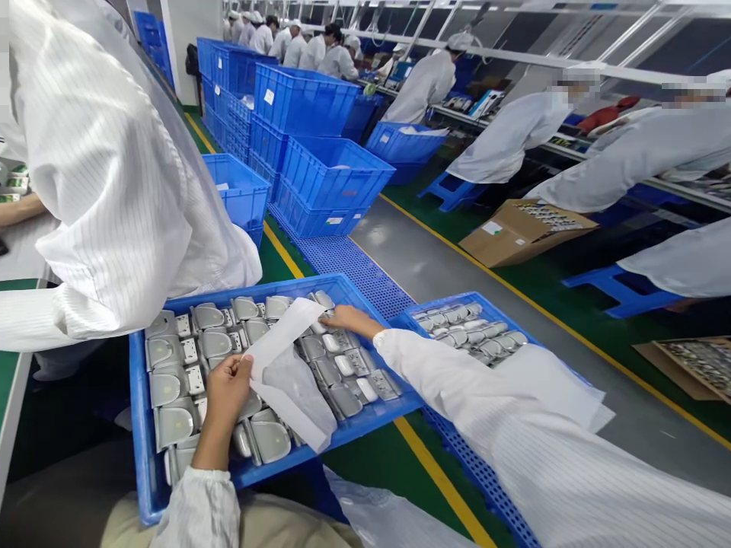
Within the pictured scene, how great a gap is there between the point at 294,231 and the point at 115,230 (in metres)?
1.43

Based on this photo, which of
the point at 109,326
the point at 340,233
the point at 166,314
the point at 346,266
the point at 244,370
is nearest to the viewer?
the point at 109,326

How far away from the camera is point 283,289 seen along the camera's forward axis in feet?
1.96

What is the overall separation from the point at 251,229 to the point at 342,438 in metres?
1.05

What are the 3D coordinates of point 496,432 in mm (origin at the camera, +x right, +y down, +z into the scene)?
(129, 222, 313)

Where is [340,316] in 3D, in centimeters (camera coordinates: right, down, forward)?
(-5.9, 13.4, 59.2)

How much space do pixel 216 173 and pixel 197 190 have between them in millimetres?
1102

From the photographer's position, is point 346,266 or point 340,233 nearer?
point 346,266

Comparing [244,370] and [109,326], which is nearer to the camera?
[109,326]

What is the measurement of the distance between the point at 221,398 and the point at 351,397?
30.1 cm

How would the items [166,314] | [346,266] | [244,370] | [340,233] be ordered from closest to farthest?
1. [244,370]
2. [166,314]
3. [346,266]
4. [340,233]

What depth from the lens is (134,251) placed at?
17.2cm

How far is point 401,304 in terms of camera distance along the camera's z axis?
4.542ft

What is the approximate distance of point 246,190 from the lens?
0.87 meters

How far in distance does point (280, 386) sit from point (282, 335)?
0.381 ft

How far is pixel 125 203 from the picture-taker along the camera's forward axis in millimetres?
154

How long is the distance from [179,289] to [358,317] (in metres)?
0.42

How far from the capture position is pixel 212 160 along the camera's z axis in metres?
1.00

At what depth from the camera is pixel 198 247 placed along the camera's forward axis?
370 mm

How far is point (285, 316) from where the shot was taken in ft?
1.54

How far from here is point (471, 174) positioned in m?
2.69

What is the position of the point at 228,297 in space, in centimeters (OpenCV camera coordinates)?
(-31.6, 7.4, 50.5)
